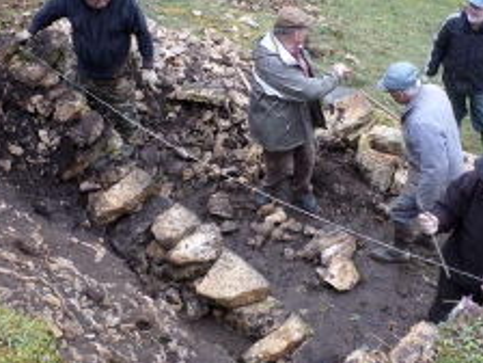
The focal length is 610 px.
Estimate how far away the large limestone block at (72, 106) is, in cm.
504.3
